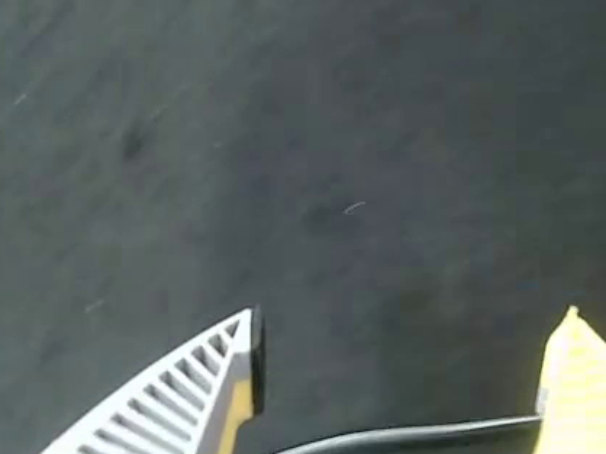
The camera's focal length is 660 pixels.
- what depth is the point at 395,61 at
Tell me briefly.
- The point at 395,61 sits about 18.4 centimetres away.
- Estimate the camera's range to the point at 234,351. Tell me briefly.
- About 11.1 centimetres.
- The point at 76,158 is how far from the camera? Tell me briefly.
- About 19.6 centimetres from the camera.
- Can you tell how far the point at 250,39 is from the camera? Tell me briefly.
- Somewhere near 19.4 centimetres.
